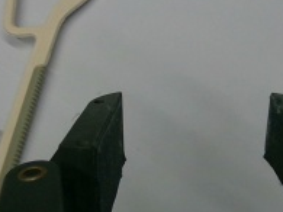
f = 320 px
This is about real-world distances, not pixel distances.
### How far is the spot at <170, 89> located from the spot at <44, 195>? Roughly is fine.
Straight line: 13 centimetres.

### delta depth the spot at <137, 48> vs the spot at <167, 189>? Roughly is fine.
The spot at <137, 48> is 3 centimetres farther back.

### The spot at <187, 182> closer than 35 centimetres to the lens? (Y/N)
Y.

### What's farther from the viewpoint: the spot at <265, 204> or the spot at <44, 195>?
The spot at <265, 204> sits farther back.

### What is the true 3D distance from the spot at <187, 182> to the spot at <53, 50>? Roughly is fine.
The distance is about 12 centimetres.

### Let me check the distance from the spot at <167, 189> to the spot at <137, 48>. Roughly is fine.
About 9 centimetres apart.

